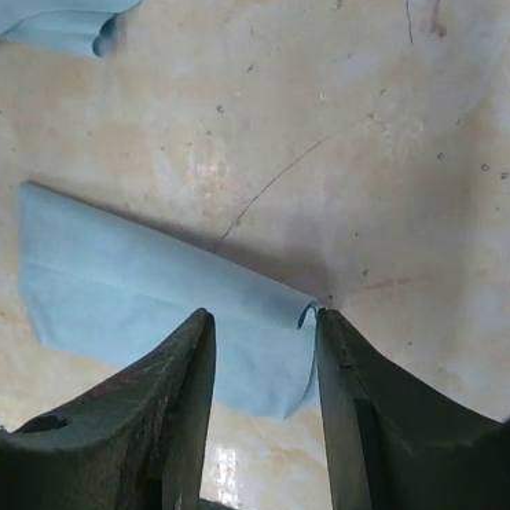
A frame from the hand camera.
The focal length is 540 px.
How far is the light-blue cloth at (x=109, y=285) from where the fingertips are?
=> Approximately 93 mm.
